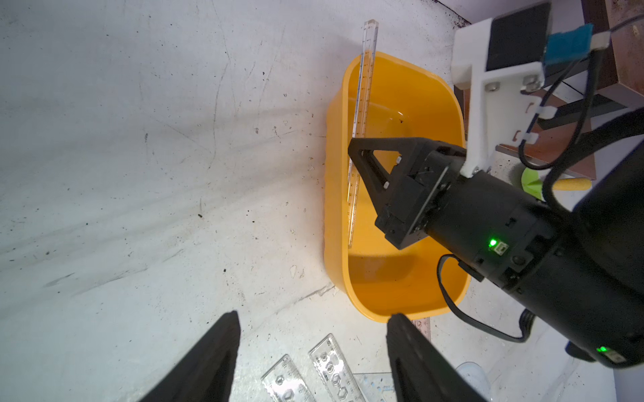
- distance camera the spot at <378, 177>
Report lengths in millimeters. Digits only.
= 214
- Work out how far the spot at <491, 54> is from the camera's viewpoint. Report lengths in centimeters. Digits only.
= 13.2
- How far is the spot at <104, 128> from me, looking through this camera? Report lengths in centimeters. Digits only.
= 18.8
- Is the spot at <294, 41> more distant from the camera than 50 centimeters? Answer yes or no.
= No.
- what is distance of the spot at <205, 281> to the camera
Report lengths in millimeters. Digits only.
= 204
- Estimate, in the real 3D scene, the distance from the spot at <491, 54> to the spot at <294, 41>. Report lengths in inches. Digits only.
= 8.2
